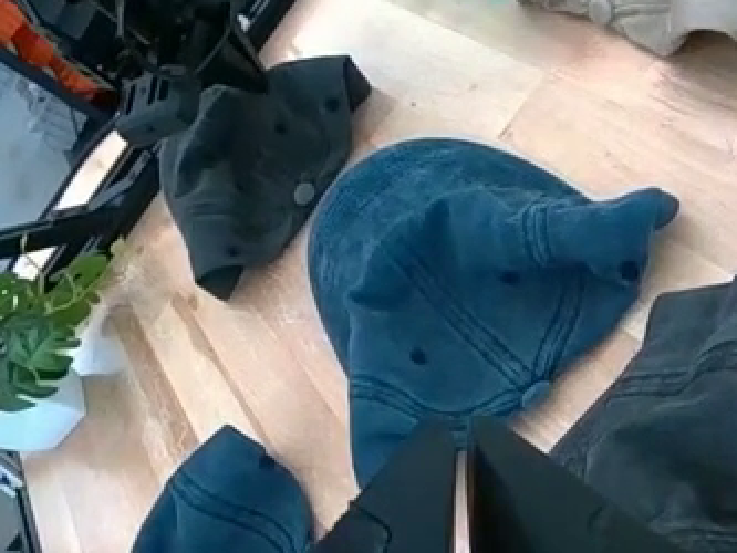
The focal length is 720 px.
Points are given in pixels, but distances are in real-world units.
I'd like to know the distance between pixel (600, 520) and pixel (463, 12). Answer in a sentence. The vector from pixel (600, 520) to pixel (463, 12) has a length of 480 mm.
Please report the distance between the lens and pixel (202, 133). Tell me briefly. The distance from the camera to pixel (202, 133) is 558 mm.
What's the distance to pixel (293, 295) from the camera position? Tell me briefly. Pixel (293, 295) has a depth from the camera of 494 mm.
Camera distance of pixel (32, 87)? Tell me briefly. Pixel (32, 87) sits 2673 mm from the camera.
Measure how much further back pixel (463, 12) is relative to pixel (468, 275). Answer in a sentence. From the camera, pixel (463, 12) is more distant than pixel (468, 275) by 135 mm.
